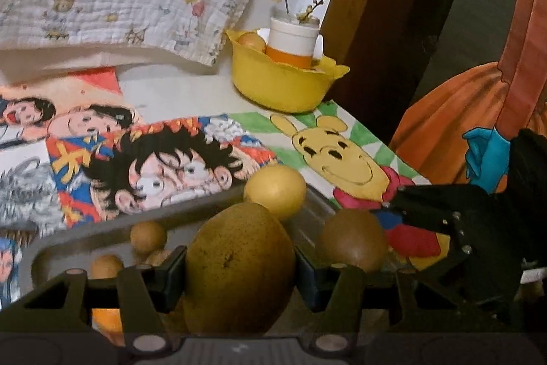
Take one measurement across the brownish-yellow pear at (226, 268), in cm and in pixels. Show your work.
Physical size ≈ 4.9 cm
Edge pixels: (185, 258), (293, 286)
Size in the image = √((293 − 185)² + (286 − 258)²) = 112 px
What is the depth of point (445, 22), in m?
0.529
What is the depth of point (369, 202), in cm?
38.4
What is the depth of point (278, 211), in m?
0.280
